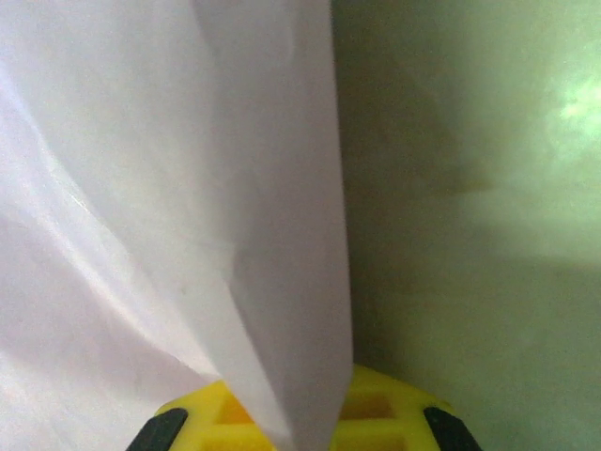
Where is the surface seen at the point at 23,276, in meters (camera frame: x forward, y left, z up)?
(0.113, 0.086, -0.015)

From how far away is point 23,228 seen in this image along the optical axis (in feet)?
0.35

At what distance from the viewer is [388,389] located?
0.229 feet

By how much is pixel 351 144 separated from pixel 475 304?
0.04m

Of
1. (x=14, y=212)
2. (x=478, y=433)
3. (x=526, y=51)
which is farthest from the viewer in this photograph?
(x=14, y=212)

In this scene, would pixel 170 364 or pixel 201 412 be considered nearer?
pixel 201 412

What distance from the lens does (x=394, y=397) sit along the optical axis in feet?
0.22

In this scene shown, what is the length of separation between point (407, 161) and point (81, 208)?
84 mm

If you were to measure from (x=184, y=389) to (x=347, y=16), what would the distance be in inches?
4.10

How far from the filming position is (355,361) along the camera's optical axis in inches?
3.89

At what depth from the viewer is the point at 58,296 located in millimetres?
114

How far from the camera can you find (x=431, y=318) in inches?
2.93

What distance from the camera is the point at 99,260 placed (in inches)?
4.01

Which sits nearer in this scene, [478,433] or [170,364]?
[478,433]

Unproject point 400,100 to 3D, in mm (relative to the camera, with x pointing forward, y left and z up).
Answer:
(62, -17, 22)

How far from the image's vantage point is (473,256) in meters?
0.06

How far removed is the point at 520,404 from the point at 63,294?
12.3 cm
